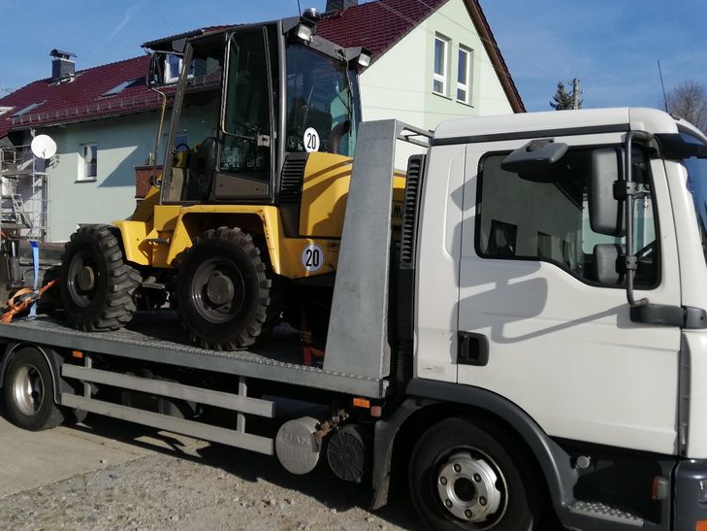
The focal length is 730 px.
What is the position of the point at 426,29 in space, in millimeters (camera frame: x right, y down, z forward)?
(1875, -6088, 18867)

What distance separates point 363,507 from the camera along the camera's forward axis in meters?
4.98

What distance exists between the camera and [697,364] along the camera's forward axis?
136 inches

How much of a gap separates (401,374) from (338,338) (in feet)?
1.42

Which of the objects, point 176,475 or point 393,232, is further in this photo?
point 176,475

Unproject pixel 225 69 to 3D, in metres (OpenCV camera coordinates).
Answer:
(-1.03, -1.57, 5.82)

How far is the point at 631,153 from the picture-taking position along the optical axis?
3674 millimetres

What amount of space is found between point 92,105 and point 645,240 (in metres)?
19.9

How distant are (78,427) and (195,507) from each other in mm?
2680

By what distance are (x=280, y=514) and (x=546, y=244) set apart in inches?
98.2

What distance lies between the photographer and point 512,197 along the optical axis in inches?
158

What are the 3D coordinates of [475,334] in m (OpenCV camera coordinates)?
(0.67, 0.38, 4.06)

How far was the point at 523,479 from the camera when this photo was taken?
3966 mm

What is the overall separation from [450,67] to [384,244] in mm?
16987

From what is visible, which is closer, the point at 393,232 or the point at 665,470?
the point at 665,470

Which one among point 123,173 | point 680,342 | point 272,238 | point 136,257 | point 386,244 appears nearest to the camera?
point 680,342

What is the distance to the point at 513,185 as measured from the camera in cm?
402

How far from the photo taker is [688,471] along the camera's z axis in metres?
3.47

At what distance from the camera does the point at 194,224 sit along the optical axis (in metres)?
5.81

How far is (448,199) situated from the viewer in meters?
4.20

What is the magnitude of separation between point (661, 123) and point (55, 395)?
5.39 meters

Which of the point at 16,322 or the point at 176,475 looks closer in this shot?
the point at 176,475

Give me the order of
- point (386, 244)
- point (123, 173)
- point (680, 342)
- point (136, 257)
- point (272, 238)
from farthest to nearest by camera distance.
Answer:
1. point (123, 173)
2. point (136, 257)
3. point (272, 238)
4. point (386, 244)
5. point (680, 342)
